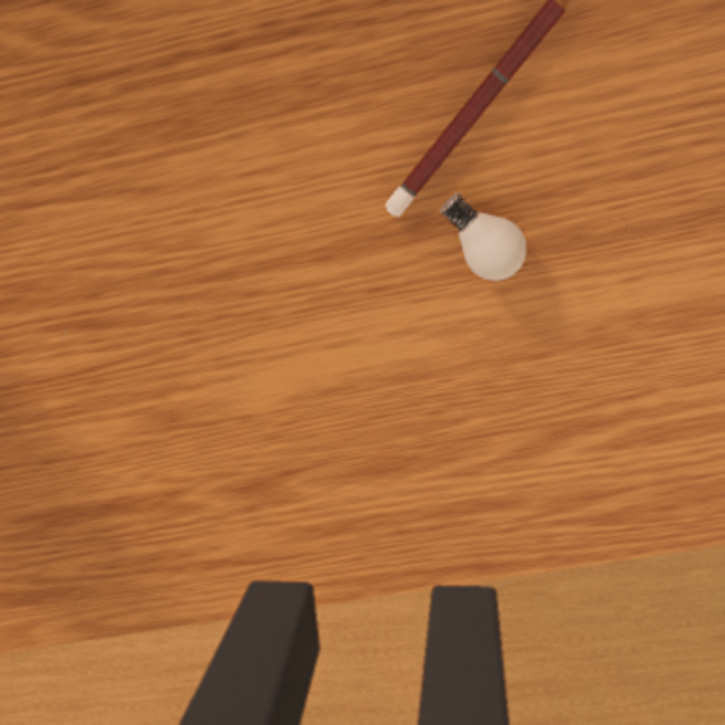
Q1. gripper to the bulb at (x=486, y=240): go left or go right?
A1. Right

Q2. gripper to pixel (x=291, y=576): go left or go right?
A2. Left

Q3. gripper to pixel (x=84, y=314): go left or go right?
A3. Left

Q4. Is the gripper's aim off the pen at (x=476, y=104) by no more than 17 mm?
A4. No

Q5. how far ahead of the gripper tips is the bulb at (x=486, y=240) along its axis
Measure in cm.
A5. 22 cm

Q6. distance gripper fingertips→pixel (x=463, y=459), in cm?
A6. 28 cm

